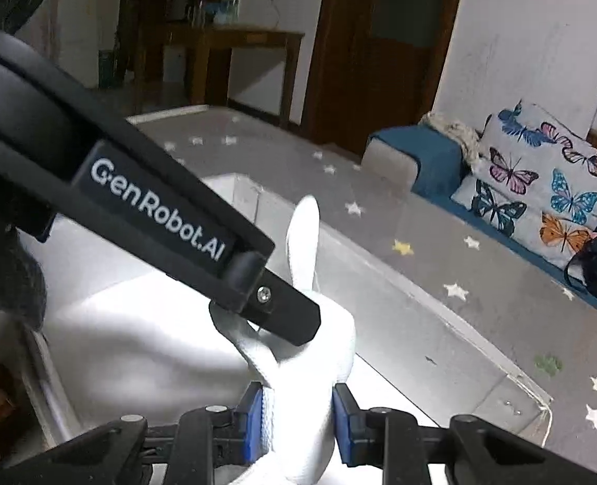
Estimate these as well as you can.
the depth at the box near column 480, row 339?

19.5cm.

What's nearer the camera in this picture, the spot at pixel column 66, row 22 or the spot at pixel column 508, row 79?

The spot at pixel column 508, row 79.

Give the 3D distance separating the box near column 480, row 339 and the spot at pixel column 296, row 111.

252.2cm.

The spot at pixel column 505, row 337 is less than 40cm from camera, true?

Yes.

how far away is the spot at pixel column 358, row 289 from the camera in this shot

24.3cm.

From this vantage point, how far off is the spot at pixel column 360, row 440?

9.2cm.

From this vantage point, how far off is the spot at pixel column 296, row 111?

253.1cm.

